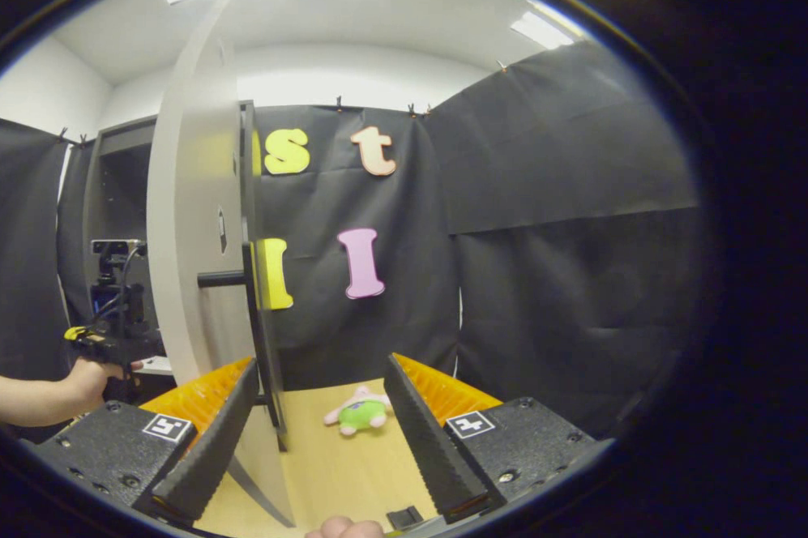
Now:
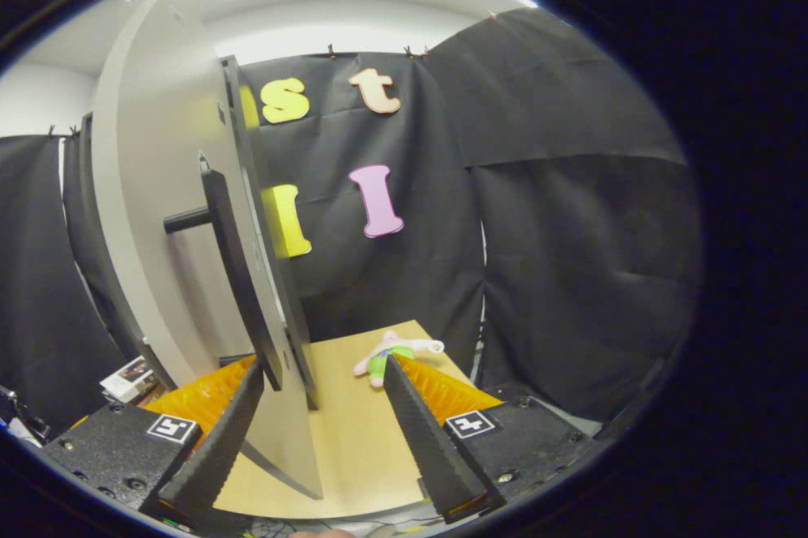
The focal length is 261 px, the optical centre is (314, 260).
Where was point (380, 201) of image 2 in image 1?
[364, 264]
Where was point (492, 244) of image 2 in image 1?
[468, 309]
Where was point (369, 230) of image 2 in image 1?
[351, 292]
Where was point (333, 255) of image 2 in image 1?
[313, 312]
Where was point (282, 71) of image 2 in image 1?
[289, 120]
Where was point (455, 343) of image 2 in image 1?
hidden
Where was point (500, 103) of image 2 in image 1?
[491, 171]
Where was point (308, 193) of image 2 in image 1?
[296, 249]
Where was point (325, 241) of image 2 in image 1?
[307, 298]
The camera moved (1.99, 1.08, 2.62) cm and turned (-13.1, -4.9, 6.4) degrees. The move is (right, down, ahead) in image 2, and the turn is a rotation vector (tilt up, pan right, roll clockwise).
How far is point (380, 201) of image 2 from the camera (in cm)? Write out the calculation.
Match in image 1: (364, 264)
Lens distortion: too large to triangulate
Estimated depth ≈ 93.0 cm
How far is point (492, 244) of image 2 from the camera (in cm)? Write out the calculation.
Match in image 1: (468, 309)
Lens distortion: too large to triangulate
Estimated depth ≈ 87.3 cm
